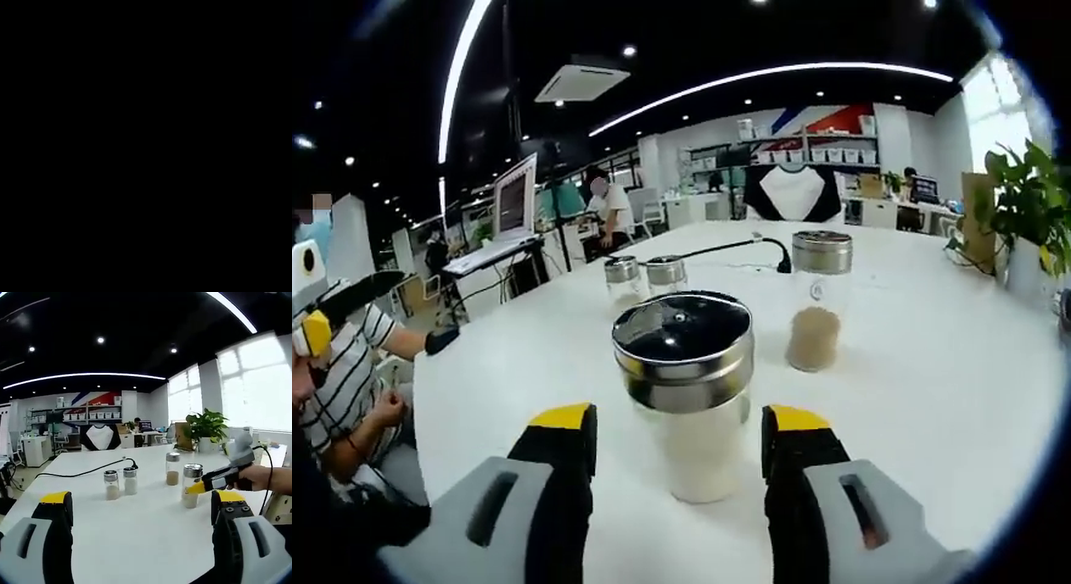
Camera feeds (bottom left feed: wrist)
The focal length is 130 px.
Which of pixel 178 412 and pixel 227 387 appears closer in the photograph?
pixel 227 387

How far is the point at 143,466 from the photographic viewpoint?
705 mm

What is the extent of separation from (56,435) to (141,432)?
3433 mm

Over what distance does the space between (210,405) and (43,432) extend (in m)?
6.106

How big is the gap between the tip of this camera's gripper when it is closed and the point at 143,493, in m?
0.326

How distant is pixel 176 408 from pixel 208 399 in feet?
4.727

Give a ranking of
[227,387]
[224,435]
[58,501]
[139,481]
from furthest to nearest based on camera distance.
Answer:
[227,387] → [224,435] → [139,481] → [58,501]

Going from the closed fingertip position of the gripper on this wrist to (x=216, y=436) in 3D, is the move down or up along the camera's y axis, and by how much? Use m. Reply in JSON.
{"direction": "up", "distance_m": 0.060}

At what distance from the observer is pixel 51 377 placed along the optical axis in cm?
265.6

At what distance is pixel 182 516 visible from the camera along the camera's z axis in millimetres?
280

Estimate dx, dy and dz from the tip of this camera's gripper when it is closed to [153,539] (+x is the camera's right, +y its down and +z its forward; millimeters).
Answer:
(23, 166, 81)

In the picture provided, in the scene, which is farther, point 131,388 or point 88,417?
point 131,388

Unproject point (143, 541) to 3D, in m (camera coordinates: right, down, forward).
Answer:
(-0.003, 0.215, 0.203)

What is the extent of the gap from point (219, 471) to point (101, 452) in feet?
3.220

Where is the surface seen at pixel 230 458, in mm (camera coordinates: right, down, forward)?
(195, 49, 246)

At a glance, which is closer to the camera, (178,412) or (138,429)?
(138,429)

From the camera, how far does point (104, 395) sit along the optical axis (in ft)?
16.943

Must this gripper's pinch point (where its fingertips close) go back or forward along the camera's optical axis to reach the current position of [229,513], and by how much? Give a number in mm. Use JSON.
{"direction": "back", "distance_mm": 62}

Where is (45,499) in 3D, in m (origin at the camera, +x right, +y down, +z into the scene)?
(-0.085, 0.053, 0.073)

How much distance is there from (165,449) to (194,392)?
2.688 meters

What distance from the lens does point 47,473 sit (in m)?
0.488

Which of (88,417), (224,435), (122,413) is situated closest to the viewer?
(224,435)

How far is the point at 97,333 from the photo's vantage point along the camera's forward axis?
1.871 metres

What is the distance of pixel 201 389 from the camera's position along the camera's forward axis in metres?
2.891

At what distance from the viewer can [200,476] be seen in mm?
301

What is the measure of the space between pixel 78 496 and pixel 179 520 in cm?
32.9

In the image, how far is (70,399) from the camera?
467.4 centimetres
